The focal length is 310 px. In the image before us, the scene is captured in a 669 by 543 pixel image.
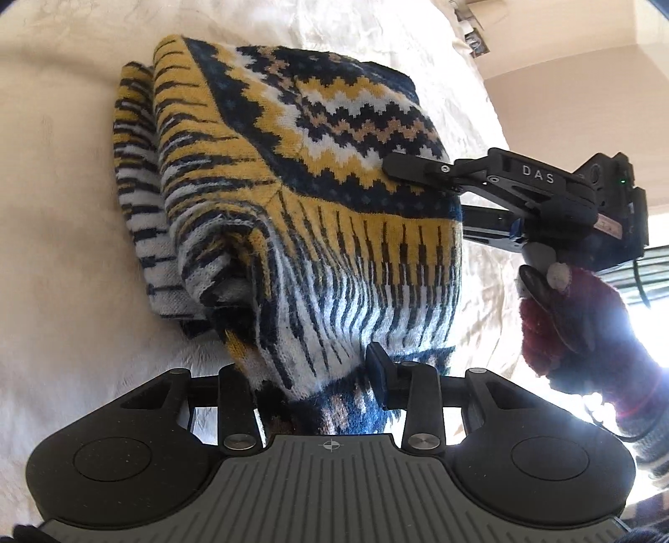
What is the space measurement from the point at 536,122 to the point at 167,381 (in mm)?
2110

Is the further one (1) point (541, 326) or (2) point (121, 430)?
(1) point (541, 326)

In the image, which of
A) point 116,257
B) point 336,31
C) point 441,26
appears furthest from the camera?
point 441,26

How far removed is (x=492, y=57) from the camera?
1.408 metres

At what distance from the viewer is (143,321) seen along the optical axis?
12.2 centimetres

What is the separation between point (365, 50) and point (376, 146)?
0.245 metres

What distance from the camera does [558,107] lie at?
126.6cm

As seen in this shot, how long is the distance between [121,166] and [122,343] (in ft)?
0.266

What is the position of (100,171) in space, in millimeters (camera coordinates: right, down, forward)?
(-107, -50, 109)

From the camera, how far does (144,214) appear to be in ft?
0.388

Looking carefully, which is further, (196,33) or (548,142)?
(548,142)

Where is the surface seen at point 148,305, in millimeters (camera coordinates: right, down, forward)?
(-83, 12, 125)

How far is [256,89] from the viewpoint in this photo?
140 mm

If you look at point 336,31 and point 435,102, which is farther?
point 435,102

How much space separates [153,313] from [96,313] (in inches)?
1.11

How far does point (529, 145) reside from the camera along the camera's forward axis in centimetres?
144.4

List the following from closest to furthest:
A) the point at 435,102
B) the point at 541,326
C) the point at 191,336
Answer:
the point at 191,336
the point at 541,326
the point at 435,102

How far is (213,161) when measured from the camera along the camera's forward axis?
0.376 feet

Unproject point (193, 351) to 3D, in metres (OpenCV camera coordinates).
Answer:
(-0.066, 0.035, 0.138)

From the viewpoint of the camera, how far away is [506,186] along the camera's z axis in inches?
6.09

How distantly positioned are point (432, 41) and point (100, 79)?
787 millimetres

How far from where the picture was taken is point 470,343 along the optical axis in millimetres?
349

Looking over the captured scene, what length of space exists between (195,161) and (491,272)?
1.324 ft
